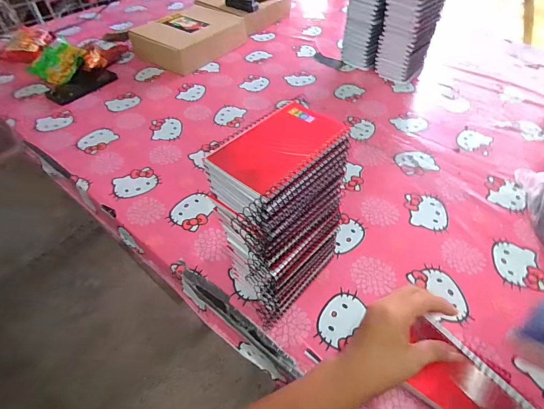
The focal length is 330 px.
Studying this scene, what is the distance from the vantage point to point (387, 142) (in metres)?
0.698

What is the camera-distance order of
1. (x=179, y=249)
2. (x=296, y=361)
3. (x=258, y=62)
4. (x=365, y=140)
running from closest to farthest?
(x=296, y=361)
(x=179, y=249)
(x=365, y=140)
(x=258, y=62)

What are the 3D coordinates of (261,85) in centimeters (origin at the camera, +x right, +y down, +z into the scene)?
(-2.6, -31.9, 87.2)

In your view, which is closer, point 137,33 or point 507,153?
point 507,153

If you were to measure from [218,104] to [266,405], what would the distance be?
0.673 m

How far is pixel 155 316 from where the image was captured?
1.239m

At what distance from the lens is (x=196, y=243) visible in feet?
1.785

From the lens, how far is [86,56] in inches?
34.08

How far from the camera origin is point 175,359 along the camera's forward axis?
1261 mm

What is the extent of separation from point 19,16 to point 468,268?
5.039 feet

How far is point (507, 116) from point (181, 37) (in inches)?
34.18

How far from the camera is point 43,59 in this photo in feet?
2.957

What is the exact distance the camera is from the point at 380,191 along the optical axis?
0.602m

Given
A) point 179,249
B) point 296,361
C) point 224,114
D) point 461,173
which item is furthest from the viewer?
point 224,114

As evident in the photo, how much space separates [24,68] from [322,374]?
1.081m

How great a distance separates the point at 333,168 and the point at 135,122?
589 mm

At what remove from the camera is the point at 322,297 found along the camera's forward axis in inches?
18.55

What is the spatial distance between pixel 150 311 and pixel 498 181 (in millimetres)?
1159

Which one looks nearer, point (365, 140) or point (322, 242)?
point (322, 242)

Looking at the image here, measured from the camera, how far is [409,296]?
30.6cm

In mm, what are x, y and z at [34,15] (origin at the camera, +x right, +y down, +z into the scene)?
(-835, -671, 1215)

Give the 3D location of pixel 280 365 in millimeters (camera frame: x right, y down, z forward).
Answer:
(12, 201, 415)

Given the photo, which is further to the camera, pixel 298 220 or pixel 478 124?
pixel 478 124
